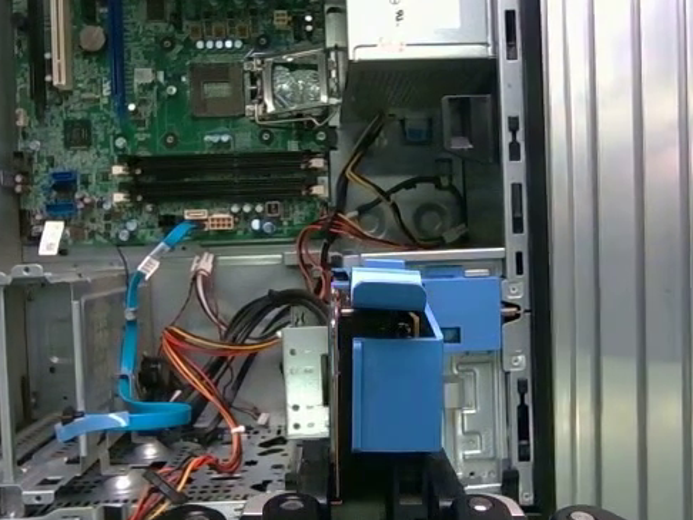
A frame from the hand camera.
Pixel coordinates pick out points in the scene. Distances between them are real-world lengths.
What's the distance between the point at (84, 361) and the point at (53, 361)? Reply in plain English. A straight line from the point at (84, 361) to the point at (53, 361) would be 6.3 in long.
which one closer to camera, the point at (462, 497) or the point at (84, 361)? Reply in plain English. For the point at (462, 497) versus the point at (84, 361), closer to the camera is the point at (462, 497).
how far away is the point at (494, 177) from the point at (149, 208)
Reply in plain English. Measured in 3D, the distance from the point at (149, 208) to the point at (494, 177) is 10.1 in.
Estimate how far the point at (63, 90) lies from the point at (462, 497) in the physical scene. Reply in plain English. The estimated distance from the point at (63, 90) to the point at (462, 497) is 17.1 in.
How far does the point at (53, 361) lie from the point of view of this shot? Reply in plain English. The estimated depth of the point at (53, 361) from the camera is 17.7 in.
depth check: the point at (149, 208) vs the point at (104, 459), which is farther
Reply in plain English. Of the point at (149, 208) and the point at (104, 459), the one sitting further away is the point at (149, 208).
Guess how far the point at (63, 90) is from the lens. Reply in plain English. The camera sees the point at (63, 90) at a depth of 16.9 in.
